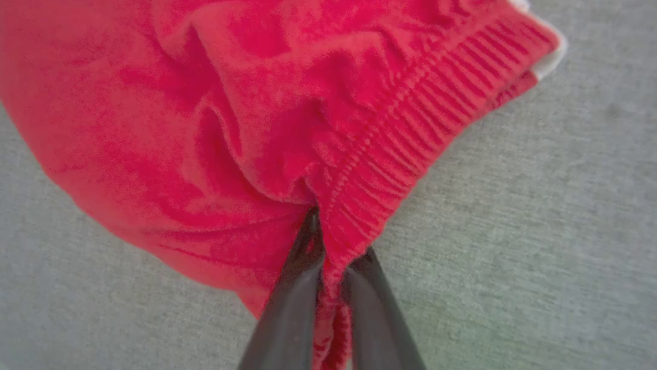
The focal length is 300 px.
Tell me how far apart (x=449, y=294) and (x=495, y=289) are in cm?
1.3

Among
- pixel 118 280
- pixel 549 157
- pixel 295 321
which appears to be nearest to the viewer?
pixel 295 321

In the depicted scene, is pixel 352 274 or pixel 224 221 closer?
pixel 352 274

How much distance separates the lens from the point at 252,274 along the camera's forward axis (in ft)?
0.333

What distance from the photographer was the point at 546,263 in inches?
3.49

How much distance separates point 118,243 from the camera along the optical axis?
4.67 inches

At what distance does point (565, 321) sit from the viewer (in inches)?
3.47

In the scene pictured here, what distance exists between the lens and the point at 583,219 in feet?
0.285

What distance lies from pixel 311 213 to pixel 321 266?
0.021 metres

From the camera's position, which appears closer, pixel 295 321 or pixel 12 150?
pixel 295 321

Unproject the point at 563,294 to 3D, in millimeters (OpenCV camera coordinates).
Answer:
(69, 32, 88)

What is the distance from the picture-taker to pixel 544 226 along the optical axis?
0.089 m

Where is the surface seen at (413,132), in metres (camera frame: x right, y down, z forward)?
(0.023, -0.014, 0.081)

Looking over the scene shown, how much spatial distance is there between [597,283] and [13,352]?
25.1cm

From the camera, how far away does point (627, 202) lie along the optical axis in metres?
0.085

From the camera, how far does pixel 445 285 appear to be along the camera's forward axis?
0.095m

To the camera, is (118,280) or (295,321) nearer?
(295,321)

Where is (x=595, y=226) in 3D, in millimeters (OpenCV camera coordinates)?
(77, 12, 86)

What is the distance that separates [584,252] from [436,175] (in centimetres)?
4.7

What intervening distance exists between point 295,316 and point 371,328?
0.016 metres

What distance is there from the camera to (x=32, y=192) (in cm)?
12.9

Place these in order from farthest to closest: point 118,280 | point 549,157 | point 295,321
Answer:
point 118,280 > point 549,157 > point 295,321

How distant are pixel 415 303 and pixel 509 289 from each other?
0.028m
